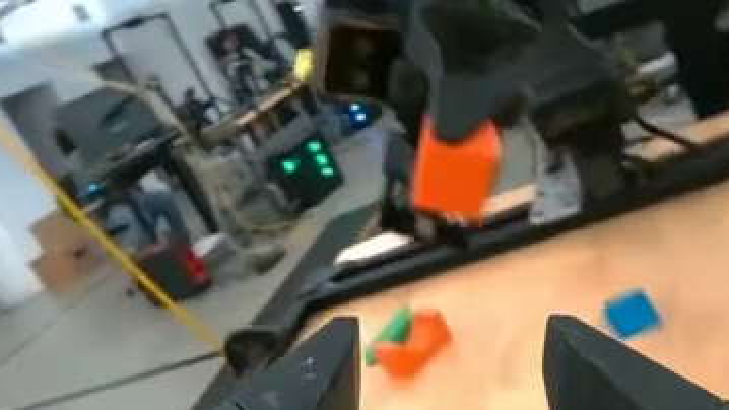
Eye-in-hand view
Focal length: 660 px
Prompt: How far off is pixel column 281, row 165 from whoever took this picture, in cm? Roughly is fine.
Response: 500 cm

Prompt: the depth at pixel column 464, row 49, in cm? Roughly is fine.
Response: 30 cm

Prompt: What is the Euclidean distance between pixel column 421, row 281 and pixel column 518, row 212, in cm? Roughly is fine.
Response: 13 cm

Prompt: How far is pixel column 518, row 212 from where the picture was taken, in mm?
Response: 710 mm

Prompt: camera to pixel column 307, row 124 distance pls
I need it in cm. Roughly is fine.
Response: 542 cm

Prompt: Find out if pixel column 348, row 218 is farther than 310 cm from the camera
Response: yes

